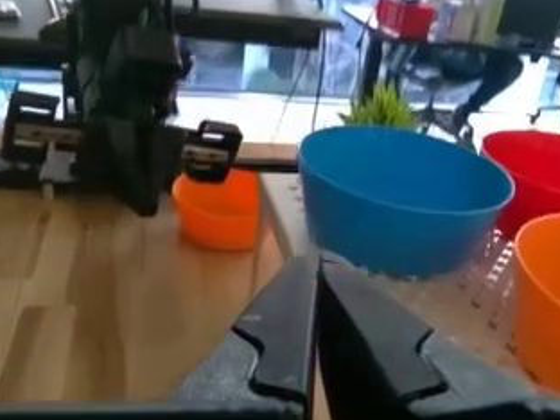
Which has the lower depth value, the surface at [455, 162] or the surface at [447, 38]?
The surface at [455, 162] is the nearer one.
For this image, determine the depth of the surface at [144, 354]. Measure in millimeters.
The camera is 453 millimetres from the surface at [144, 354].
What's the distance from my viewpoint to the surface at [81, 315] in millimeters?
Depth: 485 millimetres.
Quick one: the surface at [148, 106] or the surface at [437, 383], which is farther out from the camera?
the surface at [148, 106]
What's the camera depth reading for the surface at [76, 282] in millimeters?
Around 521 millimetres.
